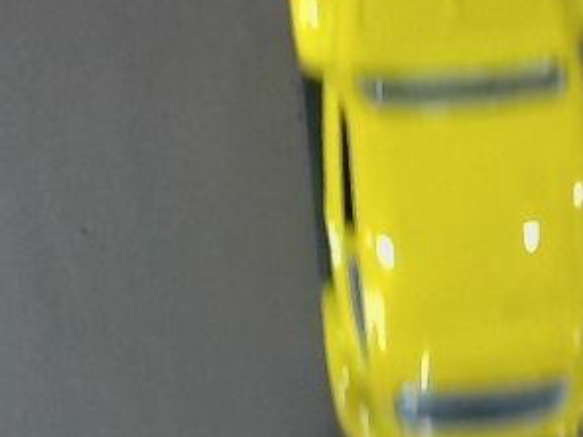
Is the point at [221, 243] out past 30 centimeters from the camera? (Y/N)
N.
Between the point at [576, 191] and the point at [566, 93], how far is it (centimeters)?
Around 1.4 centimeters.
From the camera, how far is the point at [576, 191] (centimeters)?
Around 12.7 centimeters.
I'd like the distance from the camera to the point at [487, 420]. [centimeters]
Around 13.1 centimeters.
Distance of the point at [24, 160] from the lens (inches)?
Around 6.5 inches.
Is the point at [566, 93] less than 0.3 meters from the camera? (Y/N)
Y.
